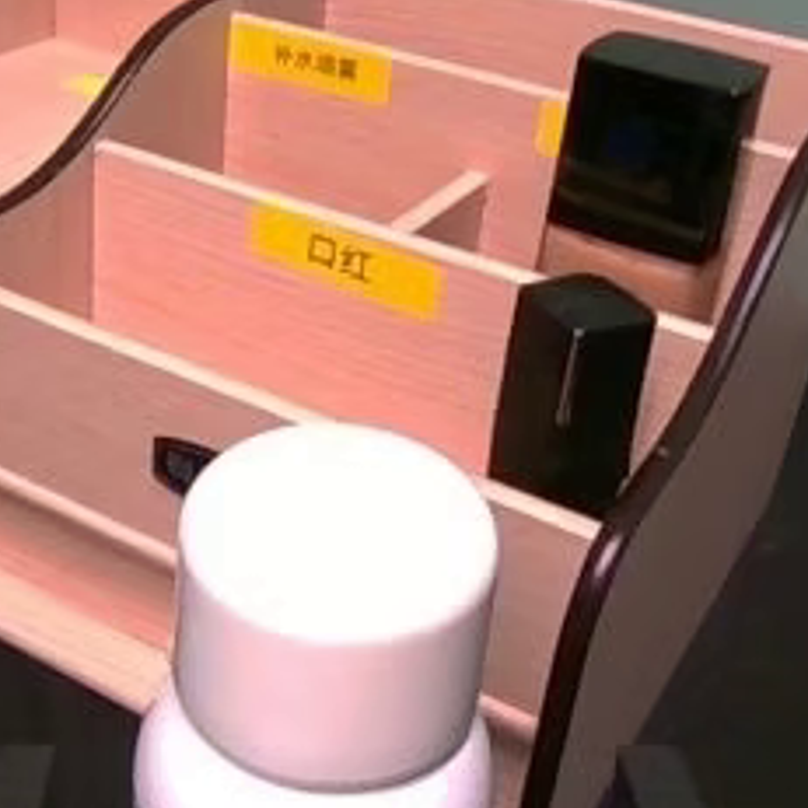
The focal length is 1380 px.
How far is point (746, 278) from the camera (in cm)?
26.9
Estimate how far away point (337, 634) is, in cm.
14.0
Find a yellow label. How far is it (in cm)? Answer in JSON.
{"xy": [337, 257], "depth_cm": 31.6}
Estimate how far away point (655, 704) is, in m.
0.332
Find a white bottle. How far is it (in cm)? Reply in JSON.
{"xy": [316, 746], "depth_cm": 14.6}
